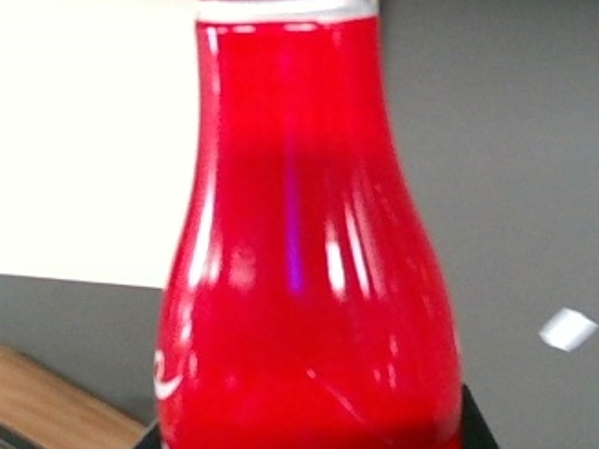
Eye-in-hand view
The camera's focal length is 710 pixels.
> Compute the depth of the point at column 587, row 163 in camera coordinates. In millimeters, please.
It's about 467 mm away.
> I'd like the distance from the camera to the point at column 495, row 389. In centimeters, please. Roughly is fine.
Maybe 51 cm.
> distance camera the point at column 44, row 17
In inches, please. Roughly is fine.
Depth: 21 in.
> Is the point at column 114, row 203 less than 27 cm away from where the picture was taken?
No
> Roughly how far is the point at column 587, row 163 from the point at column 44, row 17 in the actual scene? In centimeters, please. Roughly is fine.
It comes to 42 cm.
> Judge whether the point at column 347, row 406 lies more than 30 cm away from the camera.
No
